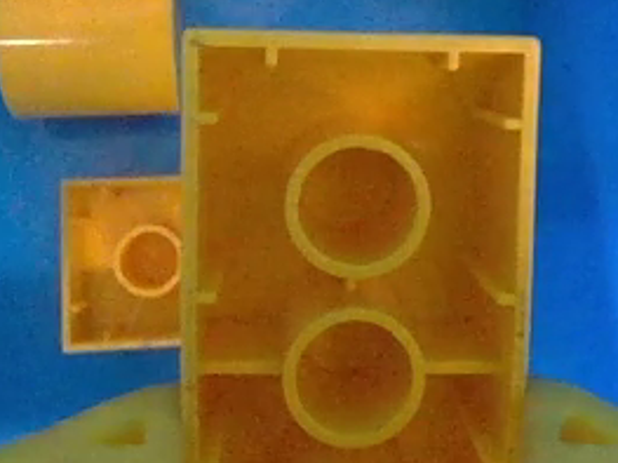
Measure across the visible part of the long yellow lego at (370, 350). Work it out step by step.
Real size ≈ 3.0 cm
Edges: (184, 349), (525, 352)
Size in the image = √((525 − 184)² + (352 − 349)²) = 341 px
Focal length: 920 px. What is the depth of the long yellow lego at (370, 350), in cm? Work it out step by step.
Depth = focal length × real size ÷ size in the image = 920 × 3.0 ÷ 341 = 8.1 cm
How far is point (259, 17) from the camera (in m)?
0.202
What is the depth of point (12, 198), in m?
0.190
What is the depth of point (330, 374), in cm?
8.7
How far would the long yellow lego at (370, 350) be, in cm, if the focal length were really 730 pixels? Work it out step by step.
Depth = focal length × real size ÷ size in the image = 730 × 3.0 ÷ 341 = 6.4 cm
